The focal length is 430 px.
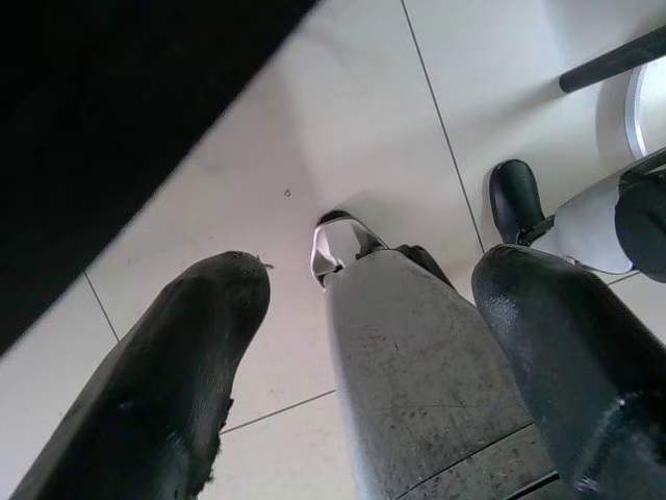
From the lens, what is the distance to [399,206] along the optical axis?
639 mm

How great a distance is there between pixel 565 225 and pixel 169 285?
0.486 m

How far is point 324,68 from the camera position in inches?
24.02

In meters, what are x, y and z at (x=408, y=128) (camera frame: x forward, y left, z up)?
(0.626, -0.104, 0.175)

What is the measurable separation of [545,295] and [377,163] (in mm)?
573

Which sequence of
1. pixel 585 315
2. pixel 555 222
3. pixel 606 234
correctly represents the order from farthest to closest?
pixel 555 222
pixel 606 234
pixel 585 315

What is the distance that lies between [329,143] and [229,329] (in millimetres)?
573

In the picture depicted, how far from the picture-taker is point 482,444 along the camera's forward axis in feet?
0.356

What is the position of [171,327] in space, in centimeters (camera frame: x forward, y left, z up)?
(6.8, 2.7, -1.3)

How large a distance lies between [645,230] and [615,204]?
0.043 metres

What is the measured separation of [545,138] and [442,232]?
8.24 inches

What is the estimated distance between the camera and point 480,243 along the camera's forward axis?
65.8 cm

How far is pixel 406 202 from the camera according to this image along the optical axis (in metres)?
0.638

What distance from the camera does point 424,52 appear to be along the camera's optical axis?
2.028 feet

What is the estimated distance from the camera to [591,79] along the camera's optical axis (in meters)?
0.609

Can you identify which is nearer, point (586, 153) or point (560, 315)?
point (560, 315)

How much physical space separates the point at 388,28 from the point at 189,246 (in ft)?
1.409

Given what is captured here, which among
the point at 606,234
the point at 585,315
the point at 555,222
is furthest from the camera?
the point at 555,222

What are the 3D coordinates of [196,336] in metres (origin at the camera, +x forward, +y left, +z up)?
(0.069, 0.023, -0.015)

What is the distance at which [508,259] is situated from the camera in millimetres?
90

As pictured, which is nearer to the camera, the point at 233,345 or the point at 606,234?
the point at 233,345

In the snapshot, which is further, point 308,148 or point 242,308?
point 308,148

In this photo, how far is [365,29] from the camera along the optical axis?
602 millimetres
